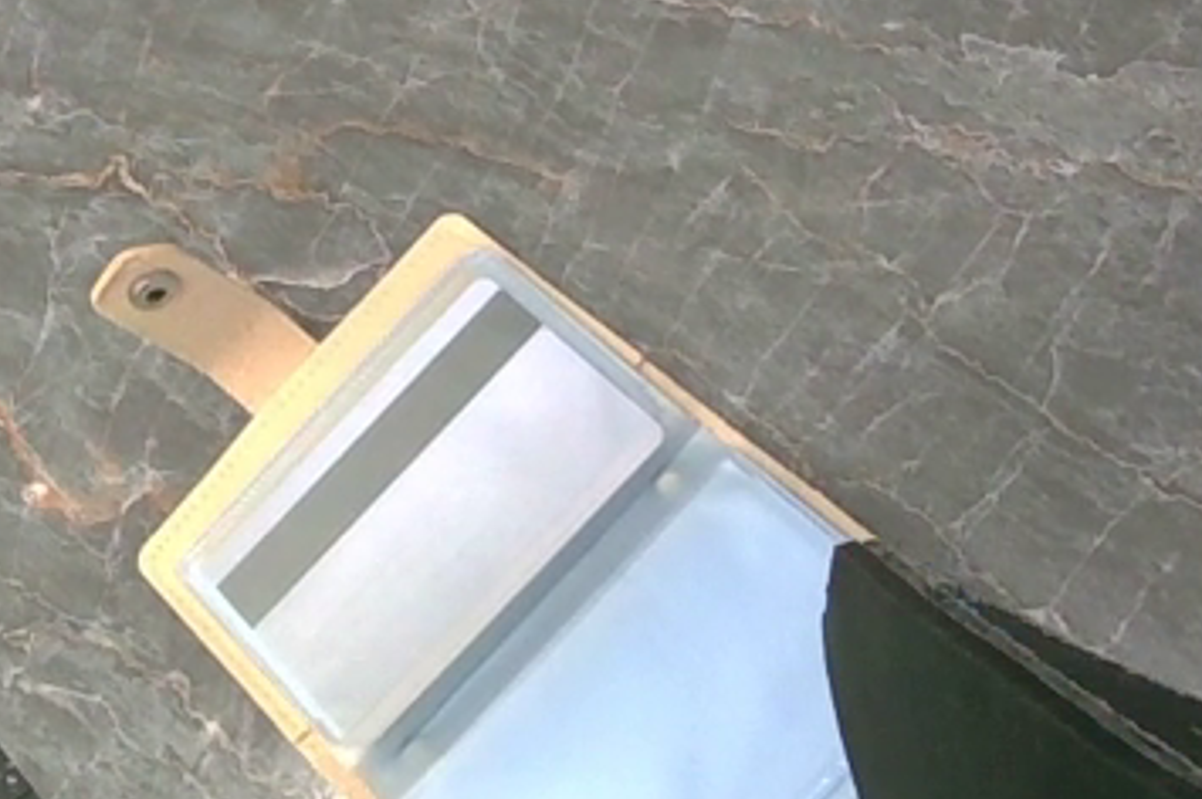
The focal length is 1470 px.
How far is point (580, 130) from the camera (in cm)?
31.9
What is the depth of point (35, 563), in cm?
32.9
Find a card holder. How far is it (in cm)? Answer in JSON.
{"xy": [496, 567], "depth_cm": 28.4}
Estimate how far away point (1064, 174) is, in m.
0.282
